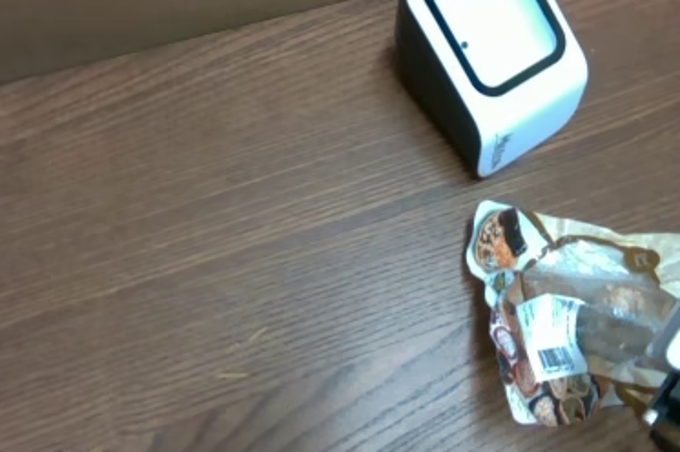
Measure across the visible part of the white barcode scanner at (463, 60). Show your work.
Actual size ≈ 10.6 cm
Opposite edges: (411, 90), (557, 7)
Size in pixels = √((557 - 411)² + (90 - 7)²) = 168 px
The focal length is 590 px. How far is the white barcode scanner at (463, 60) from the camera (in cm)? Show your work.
Distance = focal length · actual size / size in pixels = 590 · 10.6 / 168 = 37.2 cm
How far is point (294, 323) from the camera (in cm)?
36.8
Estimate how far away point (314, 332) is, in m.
0.368
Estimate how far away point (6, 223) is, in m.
0.369
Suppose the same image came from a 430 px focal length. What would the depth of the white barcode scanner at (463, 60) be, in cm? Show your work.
Distance = focal length · actual size / size in pixels = 430 · 10.6 / 168 = 27.1 cm
